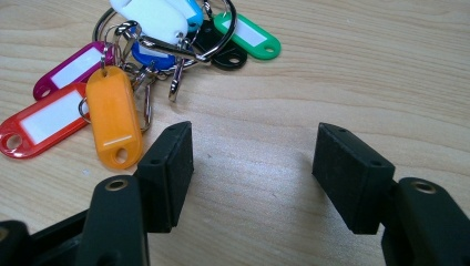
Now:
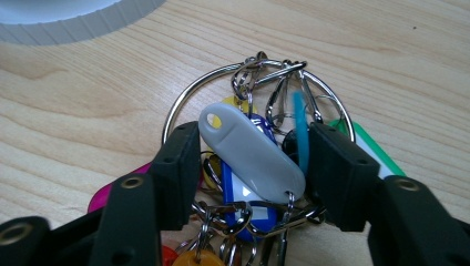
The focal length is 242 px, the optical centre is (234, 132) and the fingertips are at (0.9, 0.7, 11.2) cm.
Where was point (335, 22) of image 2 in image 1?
out of view
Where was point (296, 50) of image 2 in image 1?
out of view
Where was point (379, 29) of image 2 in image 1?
out of view
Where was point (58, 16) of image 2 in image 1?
out of view
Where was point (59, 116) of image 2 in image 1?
[10, 31]
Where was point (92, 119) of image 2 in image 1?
[37, 30]
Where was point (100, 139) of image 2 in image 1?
[43, 41]
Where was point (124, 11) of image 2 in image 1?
out of view
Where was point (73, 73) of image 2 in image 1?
[23, 6]
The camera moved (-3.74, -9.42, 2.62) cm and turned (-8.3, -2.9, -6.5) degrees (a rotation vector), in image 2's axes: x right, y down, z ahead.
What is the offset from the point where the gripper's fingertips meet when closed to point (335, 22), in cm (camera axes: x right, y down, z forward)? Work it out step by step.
Same point in image 1: out of view, so can't triangulate
Depth ≈ 14.6 cm
Right of the camera = (x - centre x) × depth / focal length = (335 - 234) × 14.6 / 242 = 6.1 cm
Down from the camera = (y - centre y) × depth / focal length = (22 - 132) × 14.6 / 242 = -6.6 cm
From the fingertips = (right, down, depth) - fingertips = (6.1, -6.6, 14.6) - (0.9, 0.7, 11.2) = (5.2, -7.3, 3.4) cm
If I closed now, would that point be between the fingertips? no
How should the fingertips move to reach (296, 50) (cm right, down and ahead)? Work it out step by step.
Same point in image 1: out of view, so can't triangulate
Depth ≈ 13.8 cm
Right of the camera = (x - centre x) × depth / focal length = (296 - 234) × 13.8 / 242 = 3.5 cm
Down from the camera = (y - centre y) × depth / focal length = (50 - 132) × 13.8 / 242 = -4.7 cm
From the fingertips = (right, down, depth) - fingertips = (3.5, -4.7, 13.8) - (0.9, 0.7, 11.2) = (2.6, -5.4, 2.6) cm
If I closed now, would that point be between the fingertips? no
